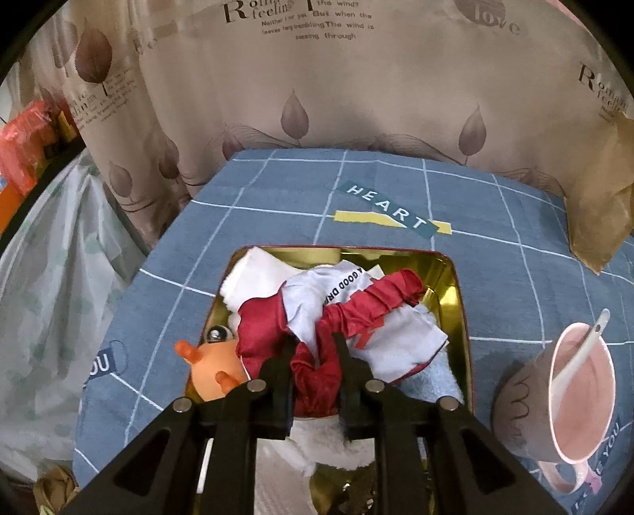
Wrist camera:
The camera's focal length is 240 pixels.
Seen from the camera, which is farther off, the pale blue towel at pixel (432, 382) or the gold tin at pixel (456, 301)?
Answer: The gold tin.
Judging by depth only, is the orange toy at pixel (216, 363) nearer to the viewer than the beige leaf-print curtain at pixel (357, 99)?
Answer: Yes.
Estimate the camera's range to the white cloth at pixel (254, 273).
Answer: Approx. 17.2 centimetres.
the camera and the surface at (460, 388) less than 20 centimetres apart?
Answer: Yes.
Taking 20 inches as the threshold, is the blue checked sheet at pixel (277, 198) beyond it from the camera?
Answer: No.
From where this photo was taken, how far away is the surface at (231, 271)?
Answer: Approx. 17.7 centimetres.
